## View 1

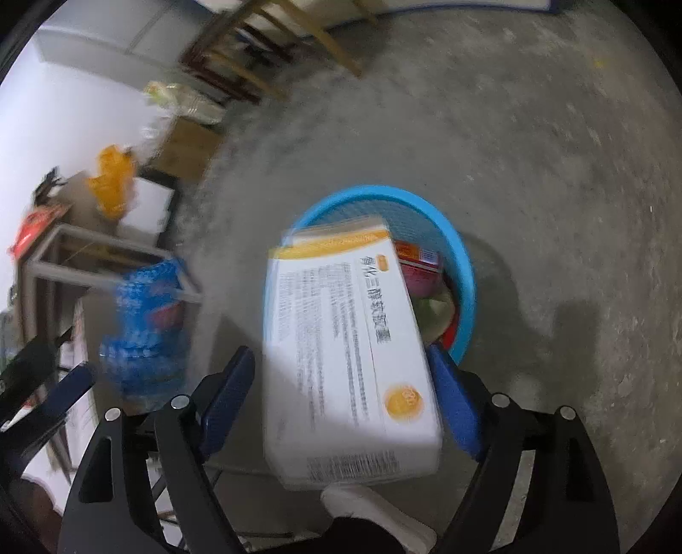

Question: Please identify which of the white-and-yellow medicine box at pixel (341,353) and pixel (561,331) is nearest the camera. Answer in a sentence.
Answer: Comparing the white-and-yellow medicine box at pixel (341,353) and pixel (561,331), the smaller distance from the camera belongs to the white-and-yellow medicine box at pixel (341,353).

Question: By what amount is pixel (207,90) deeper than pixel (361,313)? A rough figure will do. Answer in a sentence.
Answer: Pixel (207,90) sits deeper in the scene than pixel (361,313), by 93 centimeters.

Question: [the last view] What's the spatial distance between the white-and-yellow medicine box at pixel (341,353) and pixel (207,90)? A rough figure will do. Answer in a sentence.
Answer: The direct distance between the white-and-yellow medicine box at pixel (341,353) and pixel (207,90) works out to 161 centimeters.

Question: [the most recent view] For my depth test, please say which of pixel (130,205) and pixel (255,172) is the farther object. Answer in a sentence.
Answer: From the camera's viewpoint, the farther of pixel (130,205) and pixel (255,172) is pixel (130,205).

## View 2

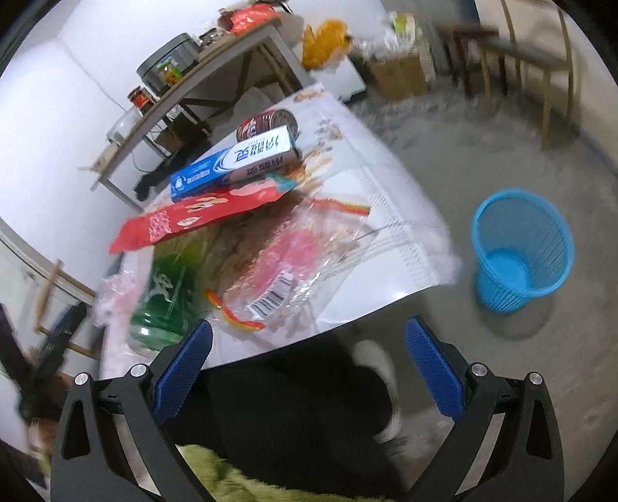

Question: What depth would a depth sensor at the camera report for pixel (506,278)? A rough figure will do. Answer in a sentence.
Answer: The distance from the camera to pixel (506,278) is 46 centimeters.

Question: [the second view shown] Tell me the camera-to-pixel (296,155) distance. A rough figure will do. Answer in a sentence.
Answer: The depth of pixel (296,155) is 29 centimeters.

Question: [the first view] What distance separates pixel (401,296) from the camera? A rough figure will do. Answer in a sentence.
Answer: The depth of pixel (401,296) is 11 centimeters.

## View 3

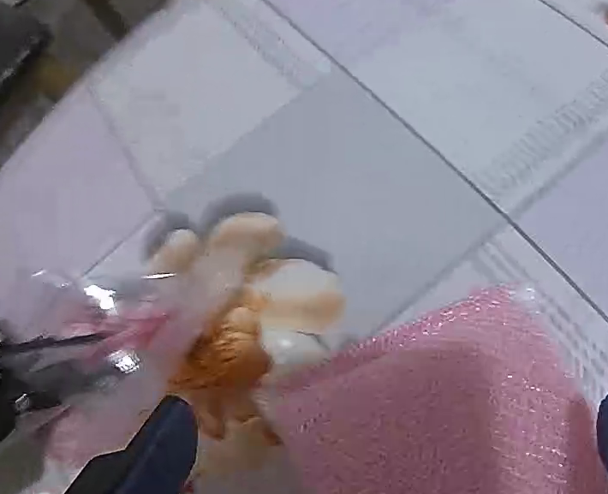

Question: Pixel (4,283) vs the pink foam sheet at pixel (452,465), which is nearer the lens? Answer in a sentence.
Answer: Weighing pixel (4,283) against the pink foam sheet at pixel (452,465) for camera distance, the nearer is the pink foam sheet at pixel (452,465).

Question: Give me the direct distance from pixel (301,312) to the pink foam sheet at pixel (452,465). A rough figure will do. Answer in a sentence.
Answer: The real-world distance between pixel (301,312) and the pink foam sheet at pixel (452,465) is approximately 8 centimeters.

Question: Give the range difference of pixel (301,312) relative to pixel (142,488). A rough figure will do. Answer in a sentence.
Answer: The range offset of pixel (301,312) beyond pixel (142,488) is 9 centimeters.

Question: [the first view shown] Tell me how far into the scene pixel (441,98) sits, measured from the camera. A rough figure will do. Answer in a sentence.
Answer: Seen from the camera, pixel (441,98) lies at a depth of 44 centimeters.

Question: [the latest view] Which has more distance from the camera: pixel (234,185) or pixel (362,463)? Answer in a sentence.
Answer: Of pixel (362,463) and pixel (234,185), the one farther from the camera is pixel (234,185).

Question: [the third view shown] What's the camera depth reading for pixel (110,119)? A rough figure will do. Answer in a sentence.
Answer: Pixel (110,119) is at a depth of 25 centimeters.

